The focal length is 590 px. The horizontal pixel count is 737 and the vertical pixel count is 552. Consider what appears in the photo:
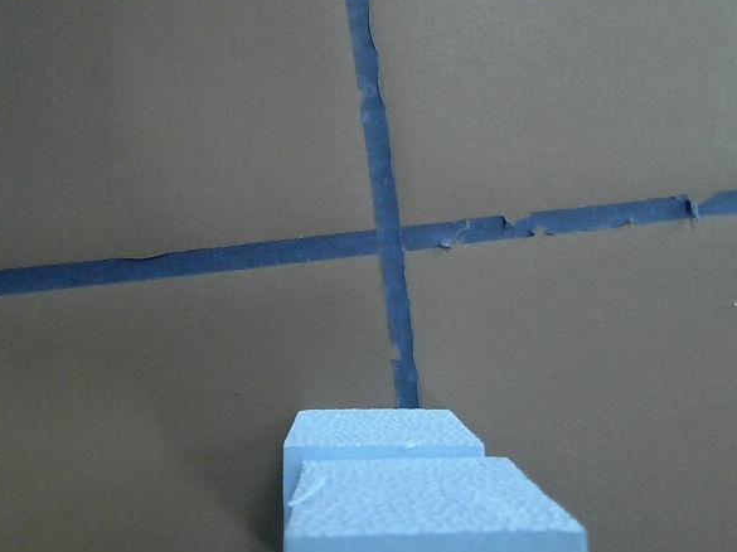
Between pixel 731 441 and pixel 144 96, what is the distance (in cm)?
27.3

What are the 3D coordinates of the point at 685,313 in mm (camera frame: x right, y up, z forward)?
(130, -15, 239)

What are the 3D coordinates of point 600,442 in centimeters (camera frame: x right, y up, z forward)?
(9.3, -6.7, 23.4)

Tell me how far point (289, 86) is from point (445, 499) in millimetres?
168

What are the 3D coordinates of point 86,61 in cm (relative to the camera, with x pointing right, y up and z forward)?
(-11.0, 8.4, 22.9)

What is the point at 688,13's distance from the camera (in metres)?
0.245

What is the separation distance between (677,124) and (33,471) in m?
0.289

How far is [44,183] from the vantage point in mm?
226

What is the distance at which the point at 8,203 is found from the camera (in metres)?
0.225

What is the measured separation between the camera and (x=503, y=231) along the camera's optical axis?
23.6cm

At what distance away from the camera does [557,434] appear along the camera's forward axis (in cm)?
23.3

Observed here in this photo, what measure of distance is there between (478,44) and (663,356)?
14.8 cm

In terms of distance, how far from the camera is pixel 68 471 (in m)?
0.221

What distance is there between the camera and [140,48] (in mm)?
231

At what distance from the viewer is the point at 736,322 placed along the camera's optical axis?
0.240m

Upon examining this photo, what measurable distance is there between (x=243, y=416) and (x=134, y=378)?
44mm

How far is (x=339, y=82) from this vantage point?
9.24 inches

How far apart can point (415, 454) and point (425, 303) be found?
0.073 metres
